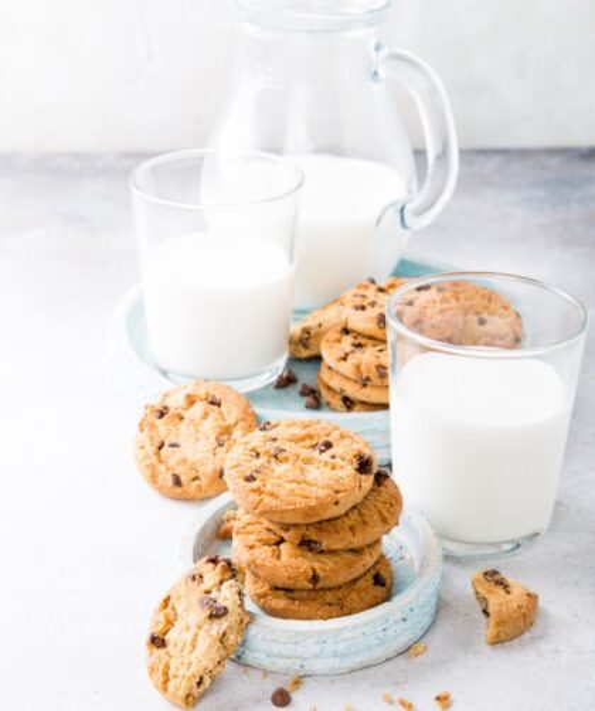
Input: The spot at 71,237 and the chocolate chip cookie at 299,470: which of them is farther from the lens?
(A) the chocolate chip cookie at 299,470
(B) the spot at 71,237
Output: (B)
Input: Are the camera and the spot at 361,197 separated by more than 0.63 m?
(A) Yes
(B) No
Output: (A)
